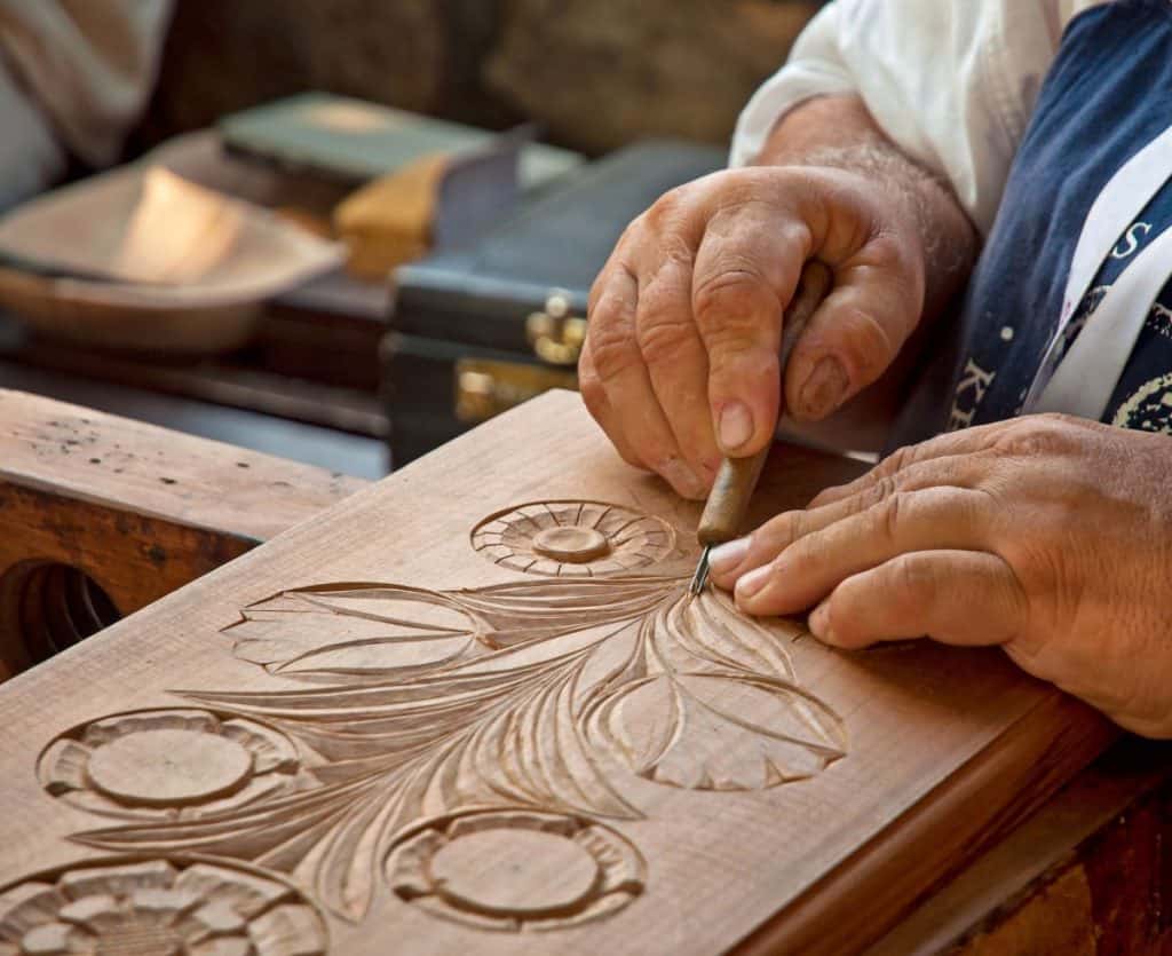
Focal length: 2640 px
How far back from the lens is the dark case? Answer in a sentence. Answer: Measured from the camera, the dark case is 4.7 ft away.
